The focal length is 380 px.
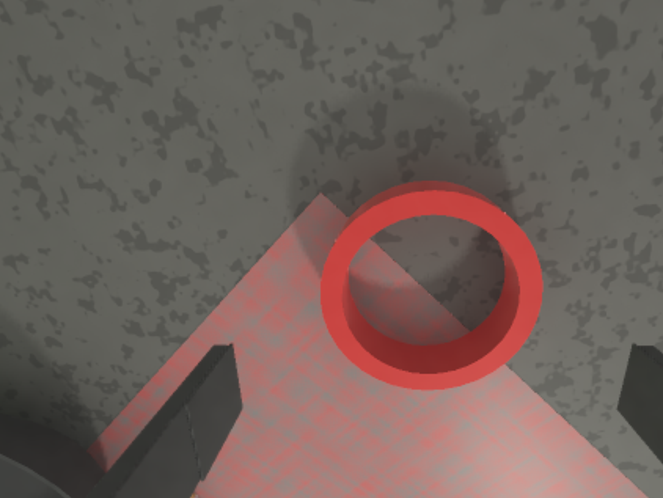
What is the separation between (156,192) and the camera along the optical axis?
0.190 metres

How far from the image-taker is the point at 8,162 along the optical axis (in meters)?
0.197

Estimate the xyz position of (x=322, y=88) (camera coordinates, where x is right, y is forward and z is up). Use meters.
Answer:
(-0.002, 0.162, 0.065)

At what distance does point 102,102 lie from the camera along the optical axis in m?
0.181

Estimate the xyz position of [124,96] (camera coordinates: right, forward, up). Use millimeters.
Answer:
(-84, 178, 63)

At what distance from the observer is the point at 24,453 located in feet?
0.654

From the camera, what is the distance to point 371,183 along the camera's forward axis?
6.74 inches

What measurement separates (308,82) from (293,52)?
12 mm

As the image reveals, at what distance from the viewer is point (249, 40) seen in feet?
0.531

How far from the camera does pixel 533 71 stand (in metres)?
0.146

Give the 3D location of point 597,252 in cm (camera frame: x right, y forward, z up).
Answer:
(12.5, 16.3, -0.1)

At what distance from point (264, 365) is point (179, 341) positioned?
0.047 m

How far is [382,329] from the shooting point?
19.4 centimetres

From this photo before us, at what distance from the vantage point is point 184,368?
0.222m
